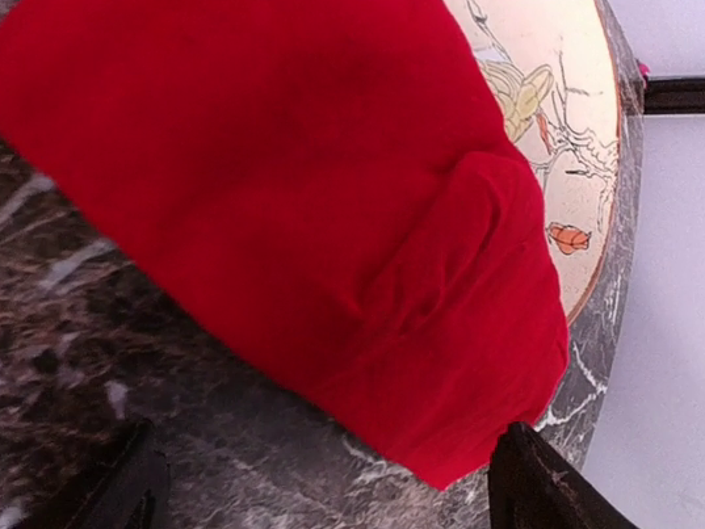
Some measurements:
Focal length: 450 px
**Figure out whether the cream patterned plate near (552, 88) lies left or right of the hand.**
right

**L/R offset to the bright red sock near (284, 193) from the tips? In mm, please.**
left by 7

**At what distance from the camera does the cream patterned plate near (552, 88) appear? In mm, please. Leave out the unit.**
168

